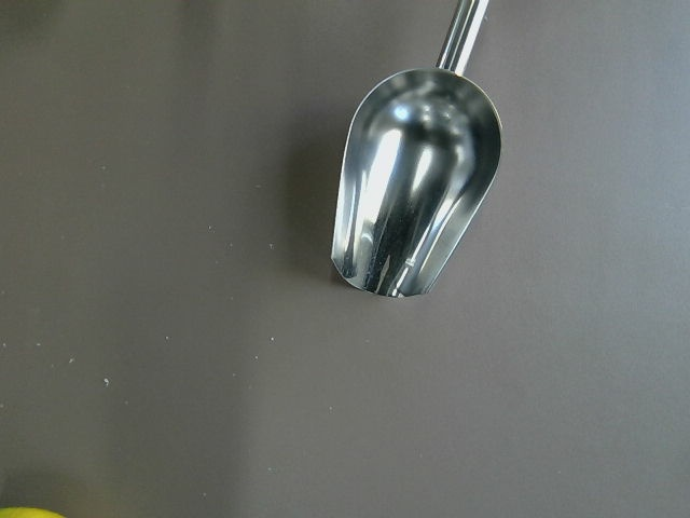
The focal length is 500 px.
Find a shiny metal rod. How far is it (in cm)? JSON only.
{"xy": [464, 31], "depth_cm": 30.7}
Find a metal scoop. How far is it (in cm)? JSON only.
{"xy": [423, 150], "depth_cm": 33.5}
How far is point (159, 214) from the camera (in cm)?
34.0
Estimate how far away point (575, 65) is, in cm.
36.0
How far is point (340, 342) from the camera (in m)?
0.34
